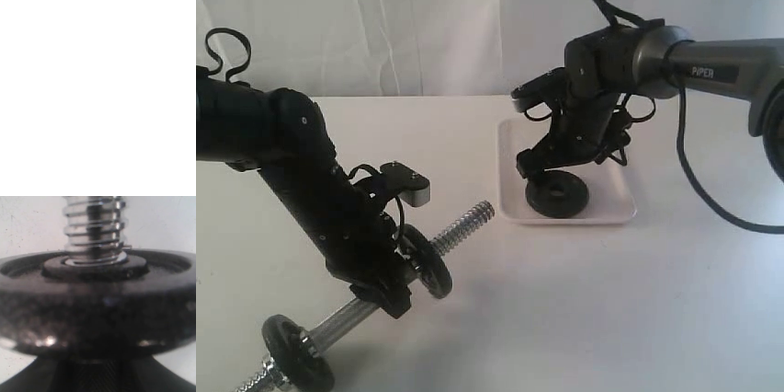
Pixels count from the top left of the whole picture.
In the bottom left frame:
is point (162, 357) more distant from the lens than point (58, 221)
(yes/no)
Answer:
yes
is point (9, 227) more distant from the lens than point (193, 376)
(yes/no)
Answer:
no
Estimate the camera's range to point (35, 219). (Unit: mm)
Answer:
126
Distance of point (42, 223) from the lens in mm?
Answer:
128
